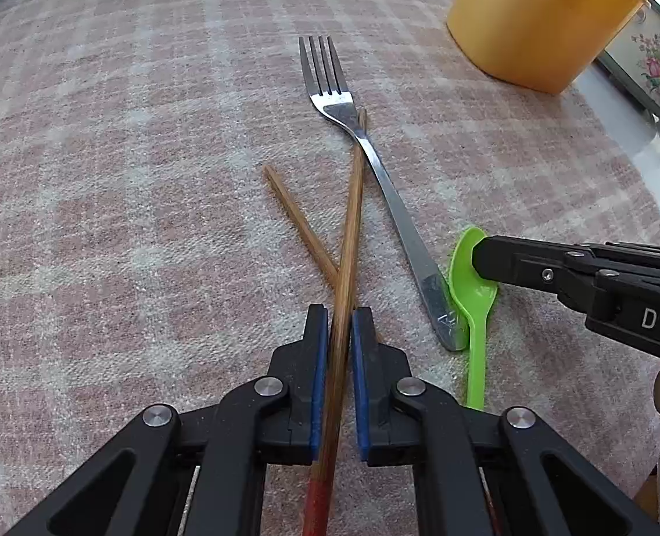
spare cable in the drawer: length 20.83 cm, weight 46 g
Prompt: The fork at (401, 216) — depth, in m? Use a full sentence.
Response: The scene depth at the fork at (401, 216) is 0.161 m.

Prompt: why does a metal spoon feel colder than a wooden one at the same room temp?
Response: Metal conducts heat away from your hand much faster than wood does.

Prompt: Estimate how far from the lens the point at (344, 266) is. [m] Use a full sentence.
Response: The point at (344, 266) lies at roughly 0.141 m from the camera.

Prompt: I'd like the distance from the camera to the point at (525, 267). [m] Use a full sentence.
Response: As far as I can tell, the point at (525, 267) is 0.129 m from the camera.

Prompt: What's the distance to the tabletop at (102, 149) from the camera position, in m? Use a full sentence.
Response: The tabletop at (102, 149) lies at roughly 0.140 m from the camera.

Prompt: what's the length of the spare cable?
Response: 20.83 cm

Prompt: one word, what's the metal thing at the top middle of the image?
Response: Fork

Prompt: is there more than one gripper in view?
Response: Yes, there's a second one.

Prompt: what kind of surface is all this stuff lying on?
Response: It's lying on a woven plaid cloth in muted pinkish-brown and off-white.

